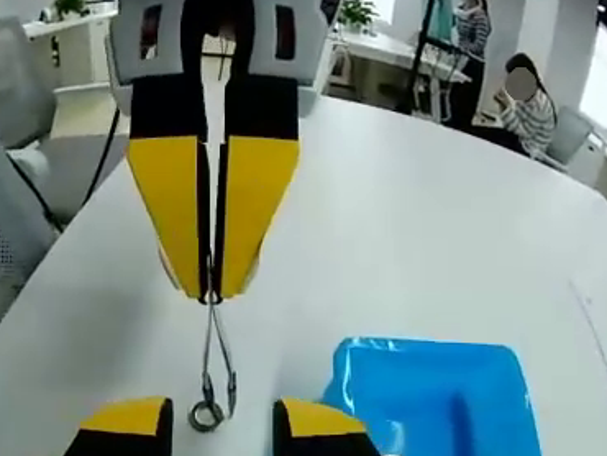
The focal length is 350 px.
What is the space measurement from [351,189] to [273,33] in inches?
11.54

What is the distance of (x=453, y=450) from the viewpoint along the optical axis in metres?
0.171

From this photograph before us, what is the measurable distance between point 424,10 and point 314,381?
1969 mm

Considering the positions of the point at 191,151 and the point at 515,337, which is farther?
the point at 515,337

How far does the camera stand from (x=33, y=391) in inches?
5.45

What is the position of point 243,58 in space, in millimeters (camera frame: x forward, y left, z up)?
(103, 17, 56)

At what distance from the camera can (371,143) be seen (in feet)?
1.699

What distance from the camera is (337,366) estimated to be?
0.155m

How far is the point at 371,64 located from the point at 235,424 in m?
2.942

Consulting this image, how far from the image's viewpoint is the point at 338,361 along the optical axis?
0.511ft

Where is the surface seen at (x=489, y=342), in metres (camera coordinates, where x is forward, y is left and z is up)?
(0.251, -0.161, -0.090)

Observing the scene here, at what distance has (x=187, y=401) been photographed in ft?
0.549

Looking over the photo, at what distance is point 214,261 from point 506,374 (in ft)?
0.616

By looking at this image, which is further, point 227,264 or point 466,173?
point 466,173

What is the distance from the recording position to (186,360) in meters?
0.188

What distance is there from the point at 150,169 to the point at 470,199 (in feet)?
1.486

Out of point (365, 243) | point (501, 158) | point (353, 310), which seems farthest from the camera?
point (501, 158)

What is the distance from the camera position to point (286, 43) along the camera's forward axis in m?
0.105

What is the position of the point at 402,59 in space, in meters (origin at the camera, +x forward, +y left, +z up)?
(1.867, -0.640, 0.997)

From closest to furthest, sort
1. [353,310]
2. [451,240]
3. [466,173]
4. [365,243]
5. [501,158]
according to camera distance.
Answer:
[353,310]
[365,243]
[451,240]
[466,173]
[501,158]

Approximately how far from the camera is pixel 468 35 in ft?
5.164

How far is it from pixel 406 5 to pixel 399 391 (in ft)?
14.400
